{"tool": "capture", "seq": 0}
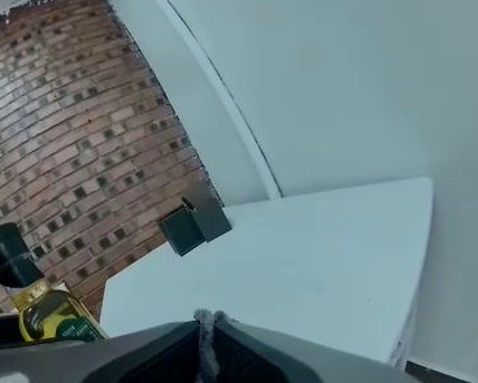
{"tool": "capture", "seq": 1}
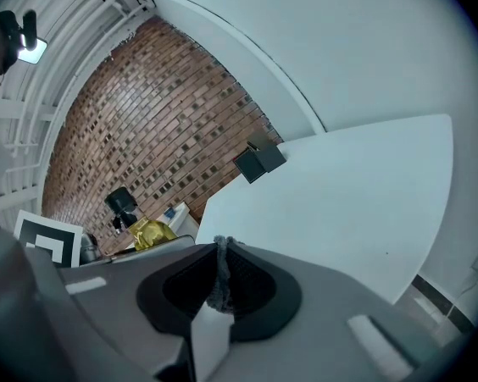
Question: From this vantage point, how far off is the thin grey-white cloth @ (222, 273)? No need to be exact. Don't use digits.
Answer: one hundred millimetres

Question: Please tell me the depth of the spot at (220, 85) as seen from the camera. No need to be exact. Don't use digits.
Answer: six hundred sixty-eight millimetres

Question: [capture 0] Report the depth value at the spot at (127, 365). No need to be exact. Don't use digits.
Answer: forty-one millimetres

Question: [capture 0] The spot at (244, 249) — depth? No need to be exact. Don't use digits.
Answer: three hundred sixty-seven millimetres

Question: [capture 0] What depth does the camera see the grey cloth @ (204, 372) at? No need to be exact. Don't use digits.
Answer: seventy-four millimetres

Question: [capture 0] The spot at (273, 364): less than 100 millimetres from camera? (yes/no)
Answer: yes

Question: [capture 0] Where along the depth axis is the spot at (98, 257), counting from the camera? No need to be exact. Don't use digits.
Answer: six hundred forty-two millimetres

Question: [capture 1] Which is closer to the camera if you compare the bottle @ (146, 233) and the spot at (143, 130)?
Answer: the bottle @ (146, 233)

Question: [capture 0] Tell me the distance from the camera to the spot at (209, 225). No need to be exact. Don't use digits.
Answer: five hundred seven millimetres

